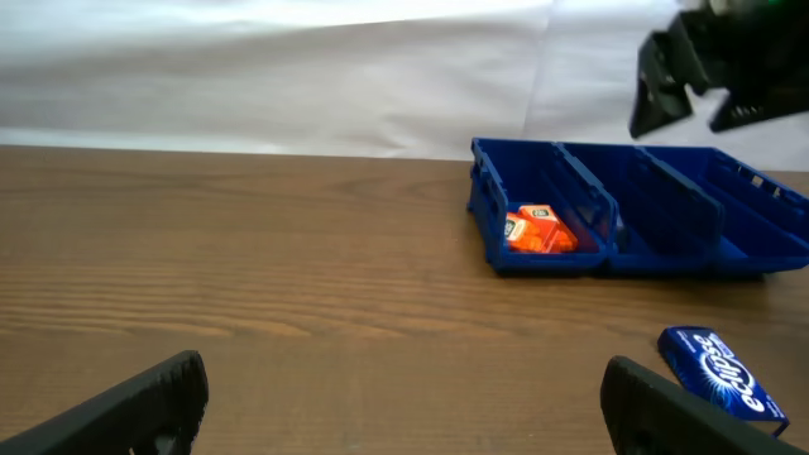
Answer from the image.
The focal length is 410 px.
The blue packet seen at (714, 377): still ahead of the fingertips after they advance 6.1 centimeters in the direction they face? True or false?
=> True
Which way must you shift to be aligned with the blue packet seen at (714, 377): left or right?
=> Right
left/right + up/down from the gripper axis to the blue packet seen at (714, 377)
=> Right by 20.1 centimeters and down by 13.2 centimeters
